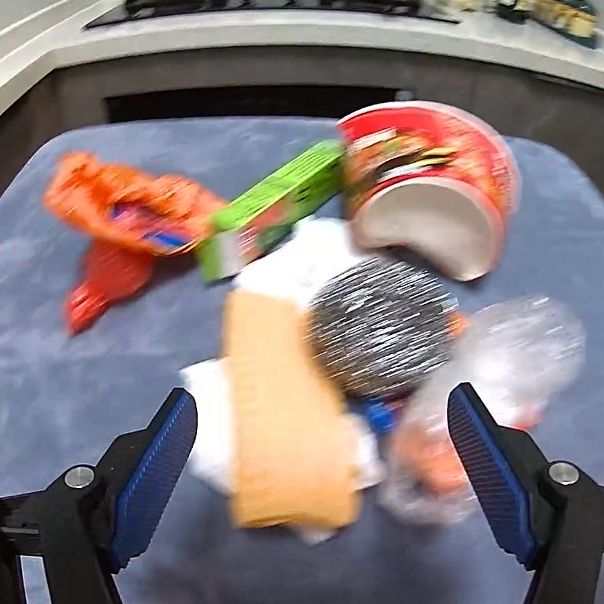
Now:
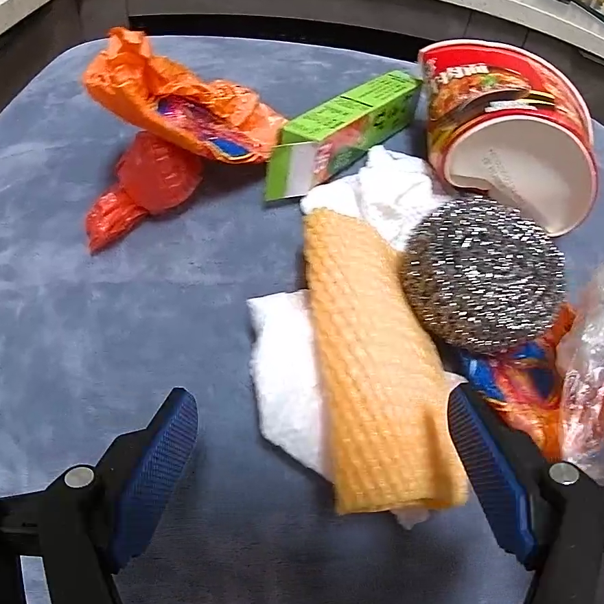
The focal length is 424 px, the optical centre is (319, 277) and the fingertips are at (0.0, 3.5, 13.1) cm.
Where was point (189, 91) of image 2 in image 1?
[135, 195]
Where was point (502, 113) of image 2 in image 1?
[396, 180]
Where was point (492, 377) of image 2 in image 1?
[389, 415]
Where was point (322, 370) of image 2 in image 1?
[236, 420]
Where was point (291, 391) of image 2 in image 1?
[216, 436]
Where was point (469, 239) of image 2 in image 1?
[359, 301]
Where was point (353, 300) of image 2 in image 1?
[260, 362]
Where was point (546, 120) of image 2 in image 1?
[437, 179]
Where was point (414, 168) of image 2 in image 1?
[335, 235]
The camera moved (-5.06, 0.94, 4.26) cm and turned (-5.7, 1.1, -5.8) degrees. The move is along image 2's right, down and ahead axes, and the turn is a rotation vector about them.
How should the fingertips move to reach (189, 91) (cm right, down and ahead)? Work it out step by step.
In image 1: (135, 195)
Lens distortion: too large to triangulate
Estimated depth ≈ 21.5 cm
Right of the camera ≈ -7.4 cm
Down from the camera ≈ -10.5 cm
Offset = (right, down, depth) − fingertips = (-7.4, -10.5, 21.5) − (0.0, 3.5, 13.1) = (-7.4, -14.0, 8.4) cm
If I closed now, would that point be between the fingertips? no
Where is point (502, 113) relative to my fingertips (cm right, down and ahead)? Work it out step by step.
In image 1: (396, 180)
Lens distortion: too large to triangulate
Estimated depth ≈ 20.4 cm
Right of the camera ≈ 10.0 cm
Down from the camera ≈ -9.0 cm
Offset = (right, down, depth) − fingertips = (10.0, -9.0, 20.4) − (0.0, 3.5, 13.1) = (10.0, -12.5, 7.3) cm
If I closed now, would that point be between the fingertips? no
